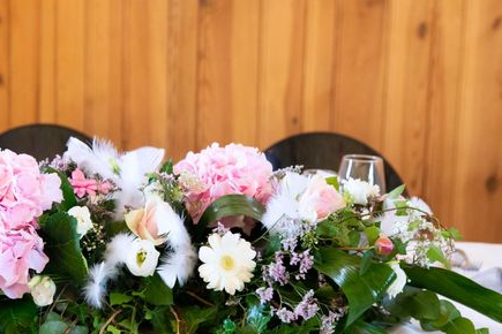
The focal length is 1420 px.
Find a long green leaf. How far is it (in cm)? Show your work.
Pixel: (356, 279)
Endpoints: (320, 250), (379, 298)
Apparent span = sqrt((379 - 320)^2 + (298 - 250)^2) = 76 px
Actual span ≈ 10.5 cm
Depth = focal length * actual span / apparent span = 1420 * 10.5 / 76 = 196.2 cm
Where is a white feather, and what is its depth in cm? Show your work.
Pixel: (106, 270)
Endpoints: (89, 303), (126, 234)
Apparent span = sqrt((126 - 89)^2 + (303 - 234)^2) = 78 px
Actual span ≈ 10.9 cm
Depth = focal length * actual span / apparent span = 1420 * 10.9 / 78 = 198.4 cm
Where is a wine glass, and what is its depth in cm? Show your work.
Pixel: (364, 171)
Endpoints: (341, 164), (383, 175)
Apparent span = sqrt((383 - 341)^2 + (175 - 164)^2) = 43 px
Actual span ≈ 8.1 cm
Depth = focal length * actual span / apparent span = 1420 * 8.1 / 43 = 267.5 cm
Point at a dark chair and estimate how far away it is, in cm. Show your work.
Pixel: (323, 153)
Endpoints: (264, 150), (390, 164)
Apparent span = sqrt((390 - 264)^2 + (164 - 150)^2) = 127 px
Actual span ≈ 34.7 cm
Depth = focal length * actual span / apparent span = 1420 * 34.7 / 127 = 388.0 cm
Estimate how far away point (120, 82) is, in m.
4.497
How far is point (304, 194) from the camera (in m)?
2.019
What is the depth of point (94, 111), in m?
4.521
